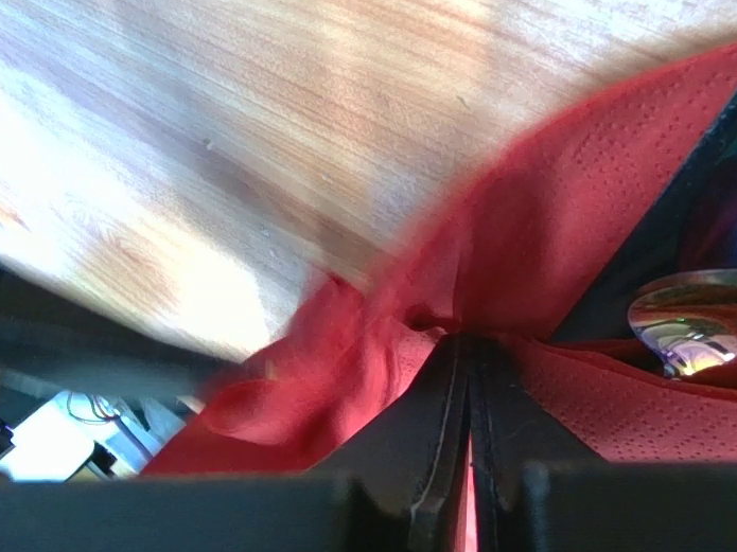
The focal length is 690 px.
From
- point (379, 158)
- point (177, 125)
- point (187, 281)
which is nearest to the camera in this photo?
point (379, 158)

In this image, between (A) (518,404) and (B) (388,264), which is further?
(B) (388,264)

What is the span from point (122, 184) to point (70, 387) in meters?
0.084

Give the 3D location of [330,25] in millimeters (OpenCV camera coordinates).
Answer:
(-6, -41, 114)

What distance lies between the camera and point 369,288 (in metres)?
0.168

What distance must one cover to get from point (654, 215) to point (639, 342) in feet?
0.083

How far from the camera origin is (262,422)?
0.558 ft

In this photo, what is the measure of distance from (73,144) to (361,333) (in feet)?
0.432

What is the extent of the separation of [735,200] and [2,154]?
1.015 ft

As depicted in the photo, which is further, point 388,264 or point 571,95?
point 388,264

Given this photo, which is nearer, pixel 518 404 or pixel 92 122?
pixel 518 404

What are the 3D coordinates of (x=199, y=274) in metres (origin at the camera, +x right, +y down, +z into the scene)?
(-0.057, 0.000, 0.249)

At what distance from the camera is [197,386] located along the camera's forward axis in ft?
0.572

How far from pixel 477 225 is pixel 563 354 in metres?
0.028

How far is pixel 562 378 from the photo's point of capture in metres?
0.119

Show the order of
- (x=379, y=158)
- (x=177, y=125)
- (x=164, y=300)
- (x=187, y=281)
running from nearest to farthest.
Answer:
1. (x=379, y=158)
2. (x=177, y=125)
3. (x=187, y=281)
4. (x=164, y=300)

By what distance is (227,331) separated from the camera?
0.902 ft

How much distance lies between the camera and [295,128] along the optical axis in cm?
14.2

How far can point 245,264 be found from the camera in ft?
0.698

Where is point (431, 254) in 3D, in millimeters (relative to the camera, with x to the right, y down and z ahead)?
(13, -4, 134)

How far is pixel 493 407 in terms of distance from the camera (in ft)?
0.324

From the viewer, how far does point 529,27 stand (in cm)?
8.7

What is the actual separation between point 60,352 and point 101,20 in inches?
3.00
